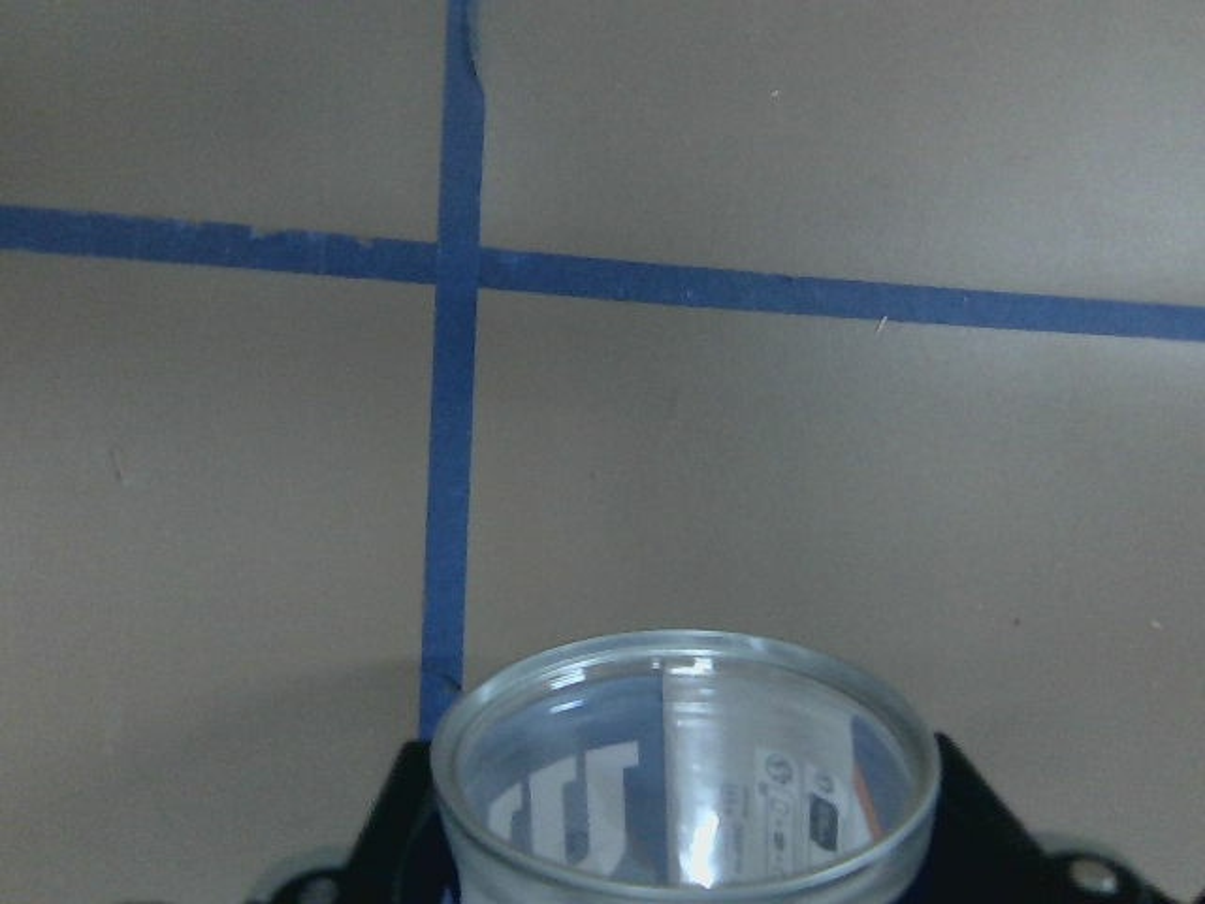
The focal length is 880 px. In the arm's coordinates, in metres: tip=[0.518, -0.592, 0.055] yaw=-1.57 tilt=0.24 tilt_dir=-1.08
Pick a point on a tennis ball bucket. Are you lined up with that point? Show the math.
Tennis ball bucket: at (671, 767)
Spot straight below the gripper: (661, 757)
Error right in the picture ≈ 0.002 m
Error up in the picture ≈ -0.002 m
Picture right, in the arm's axes = (cos(yaw), sin(yaw)) = (cos(-1.57), sin(-1.57)) = (0.001, -1.000)
Picture up, in the arm's axes = (-sin(yaw), cos(yaw)) = (1.000, 0.001)
Move = error right × picture right + error up × picture up = 0.002 × (0.001, -1.000) + (-0.002) × (1.000, 0.001) = (-0.002, -0.002) m
Target = tip + move = (0.518, -0.592) + (-0.002, -0.002) = (0.516, -0.594) m
Length of the move = √((-0.002)² + (-0.002)²) = 0.003 m
Lined up (within 0.02 m)? 0.003 < 0.02, so yes
